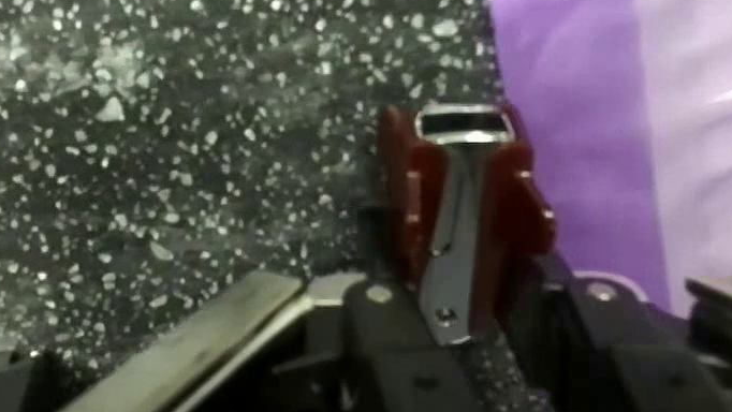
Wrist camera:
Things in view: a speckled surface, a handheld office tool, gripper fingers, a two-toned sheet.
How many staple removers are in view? Just one
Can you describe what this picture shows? A close-up of a red and silver staple remover between dark gripper fingers, over a speckled dark surface with a purple and pale sheet to the right.
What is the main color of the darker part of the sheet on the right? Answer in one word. Purple
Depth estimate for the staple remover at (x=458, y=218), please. 15.3 cm
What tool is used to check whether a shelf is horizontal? A spirit level
